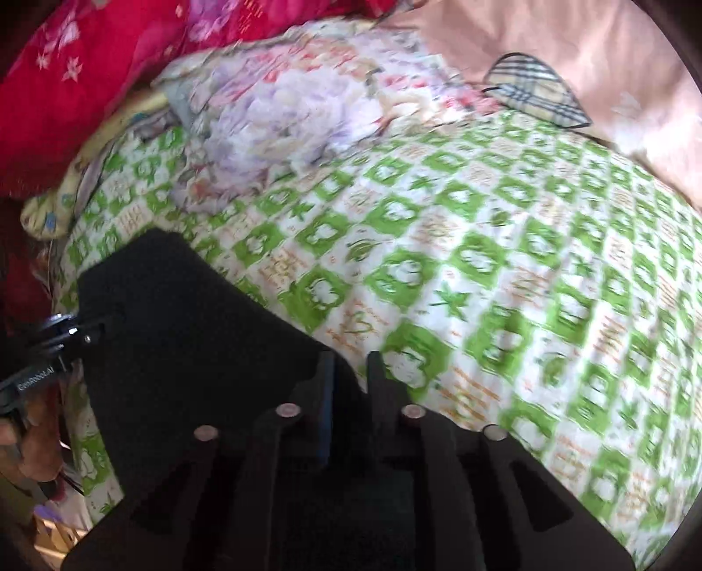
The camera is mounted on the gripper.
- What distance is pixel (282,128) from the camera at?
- About 266 mm.
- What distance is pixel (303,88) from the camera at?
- About 258 mm.
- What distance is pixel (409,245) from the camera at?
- About 196 mm.
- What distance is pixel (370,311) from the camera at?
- About 170 mm.
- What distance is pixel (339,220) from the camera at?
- About 227 mm.
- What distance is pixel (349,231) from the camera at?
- About 218 mm.
